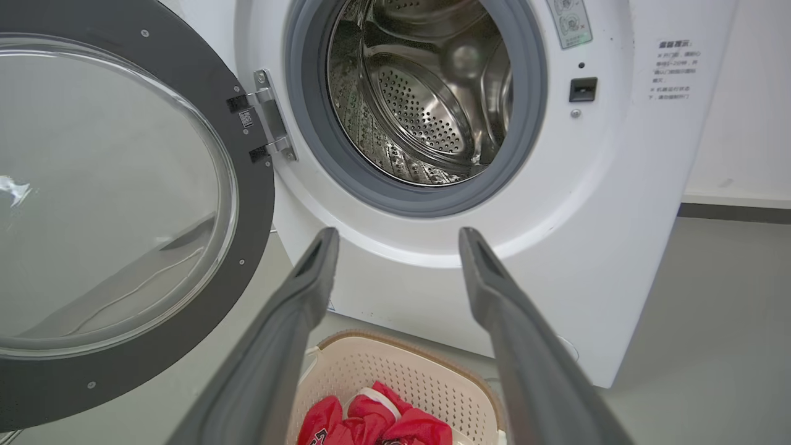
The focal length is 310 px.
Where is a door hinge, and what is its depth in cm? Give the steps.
Position in the image: (262, 99)
Edge pixels: (254, 73), (280, 152)
Size in pixels = √((280 − 254)² + (152 − 73)²) = 83 px
True size ≈ 12.1 cm
Depth = focal length × true size / size in pixels = 310 × 12.1 / 83 = 45.2 cm
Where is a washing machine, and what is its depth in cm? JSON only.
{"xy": [399, 121], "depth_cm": 78.4}
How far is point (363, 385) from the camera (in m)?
0.547
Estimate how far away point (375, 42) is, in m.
0.721
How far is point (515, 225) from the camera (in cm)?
39.8
